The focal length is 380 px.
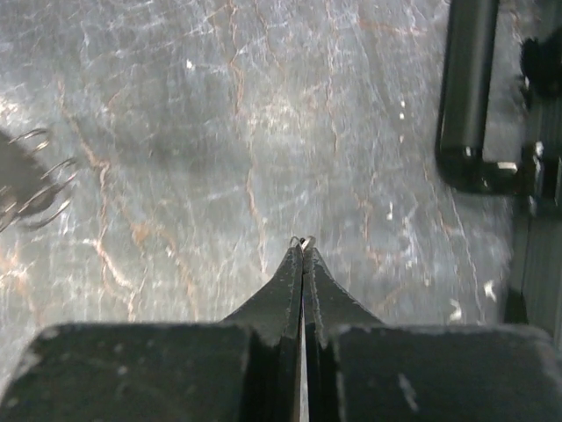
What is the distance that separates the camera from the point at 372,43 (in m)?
0.225

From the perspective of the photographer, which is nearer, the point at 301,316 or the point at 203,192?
the point at 301,316

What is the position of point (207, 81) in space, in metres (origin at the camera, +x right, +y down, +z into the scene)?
(-0.044, -0.078, 0.233)

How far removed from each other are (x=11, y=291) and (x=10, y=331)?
2.5cm

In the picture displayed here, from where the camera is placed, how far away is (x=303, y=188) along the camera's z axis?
0.751 feet

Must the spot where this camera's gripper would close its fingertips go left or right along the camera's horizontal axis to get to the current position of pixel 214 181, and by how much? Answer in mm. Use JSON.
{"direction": "left", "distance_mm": 49}

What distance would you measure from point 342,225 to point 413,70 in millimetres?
102

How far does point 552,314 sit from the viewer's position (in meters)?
0.167

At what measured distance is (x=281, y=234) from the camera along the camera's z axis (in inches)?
9.06

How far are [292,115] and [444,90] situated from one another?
0.090 m

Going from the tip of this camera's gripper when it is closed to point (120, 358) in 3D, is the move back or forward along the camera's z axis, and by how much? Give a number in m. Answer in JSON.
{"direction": "back", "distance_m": 0.116}

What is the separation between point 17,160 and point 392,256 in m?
0.236

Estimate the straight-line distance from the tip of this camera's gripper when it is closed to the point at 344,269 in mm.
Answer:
86

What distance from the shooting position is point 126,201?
0.778 feet

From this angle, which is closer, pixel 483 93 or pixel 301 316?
pixel 301 316

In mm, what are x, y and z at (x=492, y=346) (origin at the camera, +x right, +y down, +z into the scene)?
(19, 12, 32)

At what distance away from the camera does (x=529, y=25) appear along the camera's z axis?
218 mm

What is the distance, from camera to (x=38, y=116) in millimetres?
241

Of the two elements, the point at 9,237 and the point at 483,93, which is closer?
the point at 483,93

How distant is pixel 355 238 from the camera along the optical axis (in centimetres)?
22.7

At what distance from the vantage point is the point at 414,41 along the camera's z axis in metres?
0.223

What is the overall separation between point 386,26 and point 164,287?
207mm

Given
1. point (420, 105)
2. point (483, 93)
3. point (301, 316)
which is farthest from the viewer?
point (420, 105)

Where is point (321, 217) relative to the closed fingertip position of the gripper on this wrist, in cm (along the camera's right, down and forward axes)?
(1.6, -1.3, 7.9)

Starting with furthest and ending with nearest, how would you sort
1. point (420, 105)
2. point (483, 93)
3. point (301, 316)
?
point (420, 105) → point (483, 93) → point (301, 316)

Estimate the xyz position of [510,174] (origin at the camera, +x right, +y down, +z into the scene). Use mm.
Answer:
(112, -18, 177)

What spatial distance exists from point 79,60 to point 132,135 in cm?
5.6
